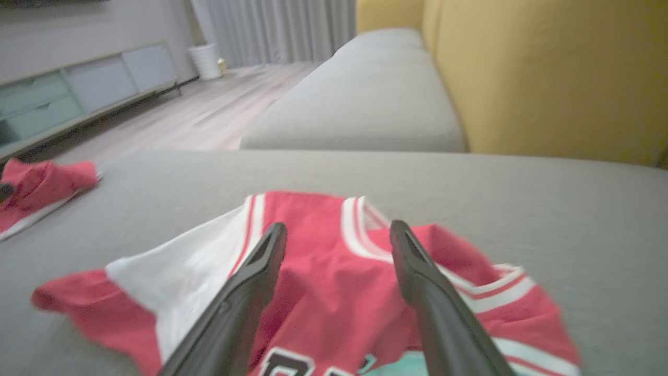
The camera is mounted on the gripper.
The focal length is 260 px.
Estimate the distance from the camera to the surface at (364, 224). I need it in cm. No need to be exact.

21cm or so.

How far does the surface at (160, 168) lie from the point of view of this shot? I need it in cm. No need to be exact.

Approximately 46cm.

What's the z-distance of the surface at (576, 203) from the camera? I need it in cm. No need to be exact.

28cm or so.

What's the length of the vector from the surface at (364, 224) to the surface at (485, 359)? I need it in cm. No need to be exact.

Somewhere around 15cm.

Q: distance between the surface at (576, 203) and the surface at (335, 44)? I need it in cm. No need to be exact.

~376cm

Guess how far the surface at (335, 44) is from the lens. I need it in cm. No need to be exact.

Its depth is about 335cm.

